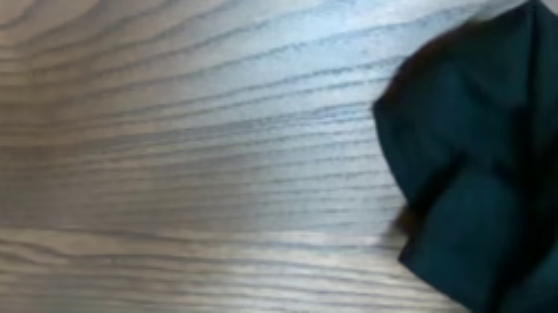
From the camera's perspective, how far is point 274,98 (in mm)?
339

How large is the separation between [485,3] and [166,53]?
148 millimetres

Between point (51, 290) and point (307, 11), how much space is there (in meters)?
0.182

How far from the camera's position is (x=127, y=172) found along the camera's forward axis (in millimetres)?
335

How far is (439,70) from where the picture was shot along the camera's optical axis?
0.333 m

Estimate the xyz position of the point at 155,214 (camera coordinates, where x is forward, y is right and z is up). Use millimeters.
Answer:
(339, -61, -28)

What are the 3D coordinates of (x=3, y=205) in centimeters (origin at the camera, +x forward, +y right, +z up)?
(32.9, -13.5, -2.4)

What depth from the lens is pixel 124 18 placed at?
12.86 inches

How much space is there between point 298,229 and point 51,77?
139 mm

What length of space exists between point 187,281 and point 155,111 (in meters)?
0.085

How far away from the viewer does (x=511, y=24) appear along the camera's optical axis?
0.328 m

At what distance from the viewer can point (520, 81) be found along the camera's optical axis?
1.080 ft

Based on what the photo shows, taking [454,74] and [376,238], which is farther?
[376,238]

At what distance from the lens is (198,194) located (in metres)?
0.340

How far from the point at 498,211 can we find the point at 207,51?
15.3cm

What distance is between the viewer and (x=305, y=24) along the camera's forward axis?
0.337m

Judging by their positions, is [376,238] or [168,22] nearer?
[168,22]

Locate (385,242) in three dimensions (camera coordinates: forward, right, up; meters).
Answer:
(0.353, 0.050, -0.042)

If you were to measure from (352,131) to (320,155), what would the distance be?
0.062 ft

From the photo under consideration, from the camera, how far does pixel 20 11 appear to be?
1.051 ft
